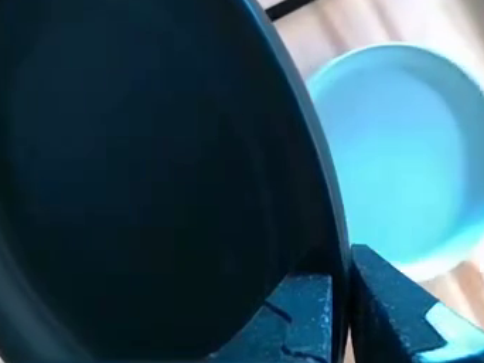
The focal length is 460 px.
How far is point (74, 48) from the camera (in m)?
0.139
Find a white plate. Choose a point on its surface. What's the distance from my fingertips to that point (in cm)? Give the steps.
Where the fingertips would meet: at (340, 266), depth ≈ 10.9 cm
White plate: at (411, 125), depth ≈ 37.7 cm
Forward = object depth - fingertip depth = 37.7 - 10.9 = 26.8 cm
Right of the fingertips ≈ 8.4 cm
Down from the fingertips ≈ -7.0 cm
Distance = √(forward² + right² + down²) = √(26.8² + 8.4² + (-7.0)²) = 28.9 cm
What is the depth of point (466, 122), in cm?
38.0
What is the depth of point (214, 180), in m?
0.130
